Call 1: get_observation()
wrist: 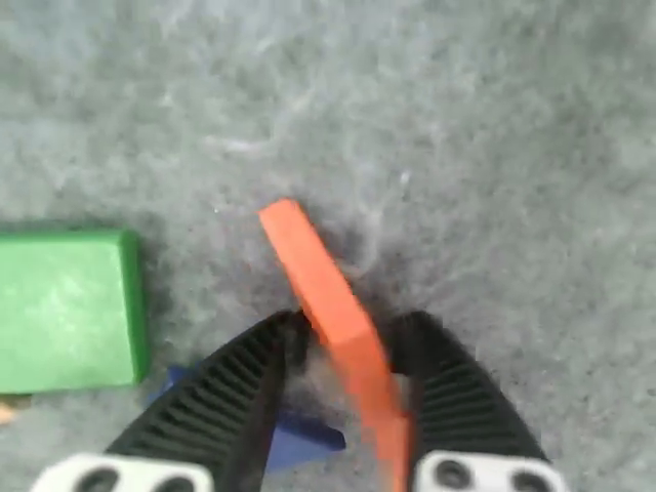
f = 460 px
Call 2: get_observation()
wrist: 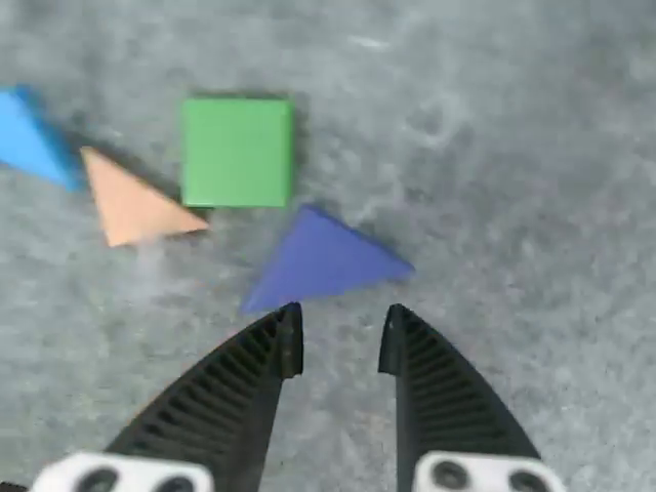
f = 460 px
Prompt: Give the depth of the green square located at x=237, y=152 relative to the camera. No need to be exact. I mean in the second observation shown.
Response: 153 millimeters

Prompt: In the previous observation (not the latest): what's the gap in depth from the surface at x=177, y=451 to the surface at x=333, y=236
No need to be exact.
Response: 35 millimeters

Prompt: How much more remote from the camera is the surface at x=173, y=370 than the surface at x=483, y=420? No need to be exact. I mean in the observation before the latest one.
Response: 28 millimeters

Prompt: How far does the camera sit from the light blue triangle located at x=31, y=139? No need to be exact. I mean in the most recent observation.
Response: 145 millimeters

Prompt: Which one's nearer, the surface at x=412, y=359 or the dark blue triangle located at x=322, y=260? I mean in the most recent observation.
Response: the surface at x=412, y=359

